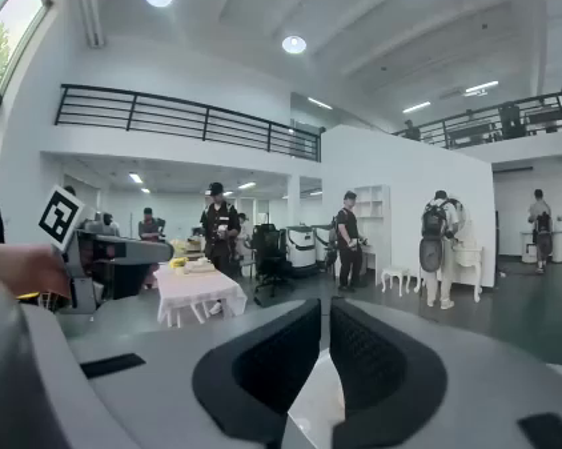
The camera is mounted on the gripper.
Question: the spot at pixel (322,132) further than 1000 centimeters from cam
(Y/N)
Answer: N.

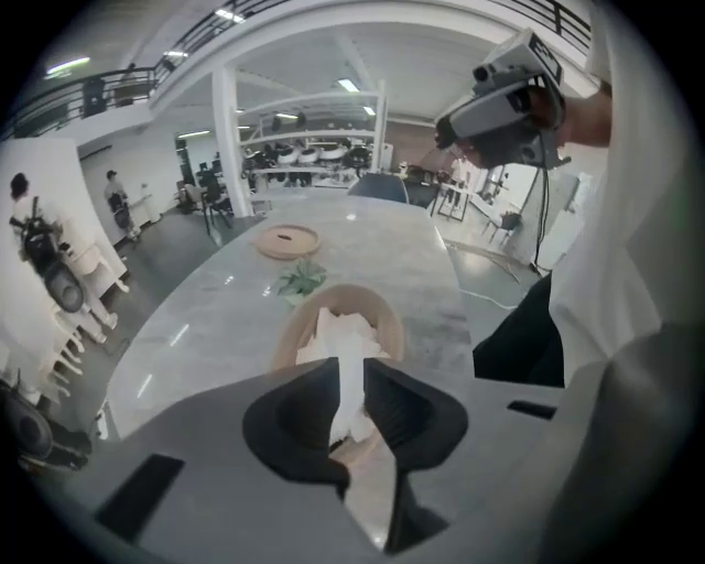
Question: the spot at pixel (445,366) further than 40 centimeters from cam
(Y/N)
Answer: N.

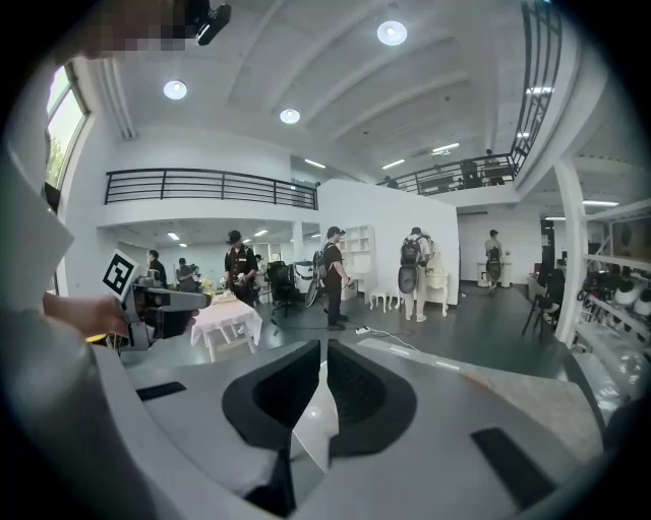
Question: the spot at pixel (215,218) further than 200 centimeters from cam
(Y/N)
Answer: Y.

